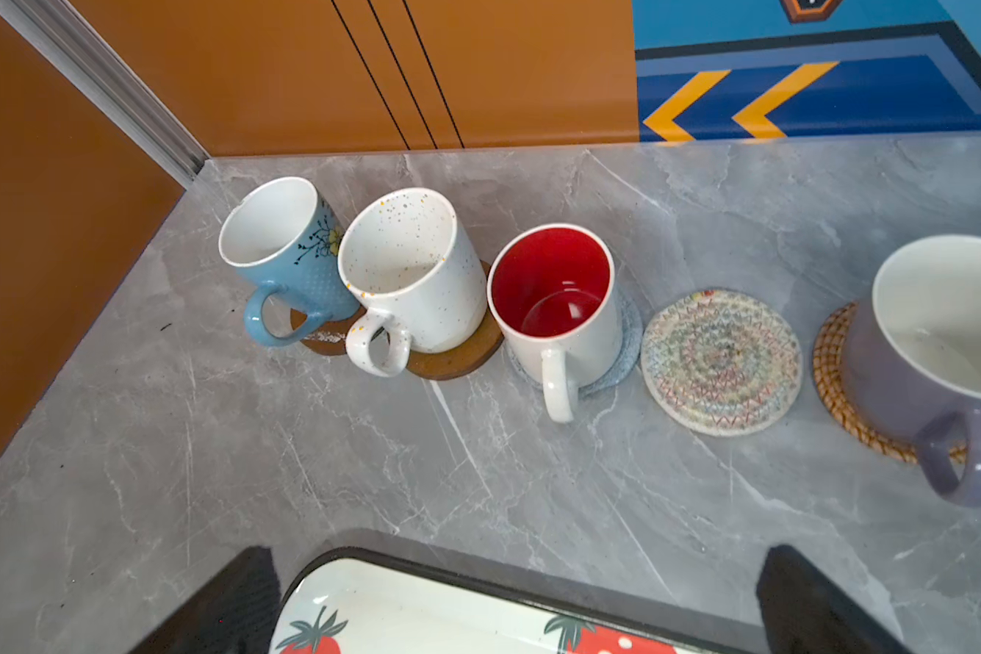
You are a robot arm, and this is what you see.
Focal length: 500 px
<question>The red-inside cup near (553,274) sideways from the fingers: how far in centimeters? Just the number. Positive means right.</question>
<answer>+2.5</answer>
<question>How far must I push the gripper forward so the fingertips line up with the red-inside cup near (553,274) in centimeters? Just the number.</question>
<answer>27.2</answer>
<question>how much further does the gripper need to advance to be level with the lavender cup near (970,338)
(Unit: centimeters) Just the number.</question>
<answer>18.4</answer>
<question>how far left-right is the lavender cup near (970,338) relative to the hand
(Unit: centimeters) Just the number. Positive means right.</question>
<answer>+26.6</answer>
<question>How far is the tan woven coaster near (872,436) displaced sideways from the gripper fingers in centimeters? Just the number. Positive means right.</question>
<answer>+21.6</answer>
<question>Robot self-check: advance 34 centimeters in gripper direction; still short of the tan woven coaster near (872,436)?</question>
<answer>No.</answer>
